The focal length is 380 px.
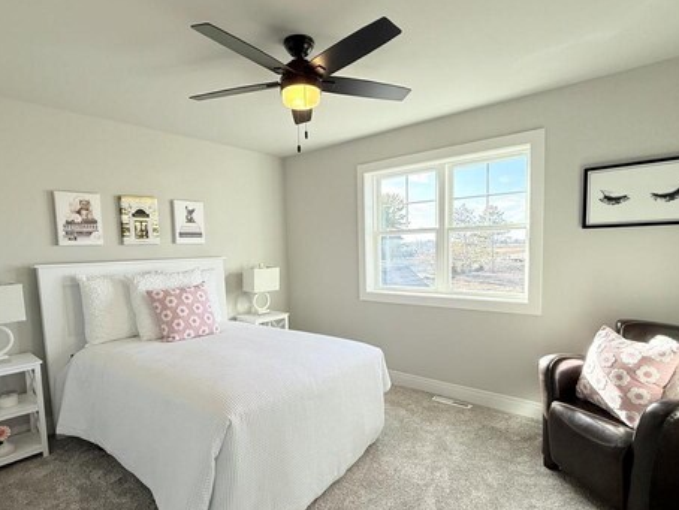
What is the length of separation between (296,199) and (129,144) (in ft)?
5.85

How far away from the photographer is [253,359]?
7.16 feet

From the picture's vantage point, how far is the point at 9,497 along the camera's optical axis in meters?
2.00

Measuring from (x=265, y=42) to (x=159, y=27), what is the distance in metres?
0.52

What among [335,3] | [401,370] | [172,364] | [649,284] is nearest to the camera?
[335,3]

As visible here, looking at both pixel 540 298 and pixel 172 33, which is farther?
pixel 540 298

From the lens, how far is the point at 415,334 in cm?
361

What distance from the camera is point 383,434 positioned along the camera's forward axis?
2.71 metres

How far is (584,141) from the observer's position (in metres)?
2.74

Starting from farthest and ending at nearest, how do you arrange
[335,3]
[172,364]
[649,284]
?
[649,284], [172,364], [335,3]

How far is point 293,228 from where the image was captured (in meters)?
4.53

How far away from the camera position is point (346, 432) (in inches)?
85.0

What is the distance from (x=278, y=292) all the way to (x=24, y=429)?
2.60 metres

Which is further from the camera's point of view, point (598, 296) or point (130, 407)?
point (598, 296)

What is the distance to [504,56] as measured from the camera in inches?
92.2

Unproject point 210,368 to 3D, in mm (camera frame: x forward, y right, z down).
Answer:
(2010, -706, 625)

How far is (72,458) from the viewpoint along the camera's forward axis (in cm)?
241

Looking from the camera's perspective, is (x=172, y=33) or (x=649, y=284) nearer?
(x=172, y=33)

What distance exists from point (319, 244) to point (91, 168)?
7.30 feet

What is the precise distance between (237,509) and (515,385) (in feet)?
7.84

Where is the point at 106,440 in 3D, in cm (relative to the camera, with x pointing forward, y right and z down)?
(219, -141, 113)

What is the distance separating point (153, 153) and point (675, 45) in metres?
3.75

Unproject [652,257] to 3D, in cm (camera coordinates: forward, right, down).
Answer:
(250, 200, 3)
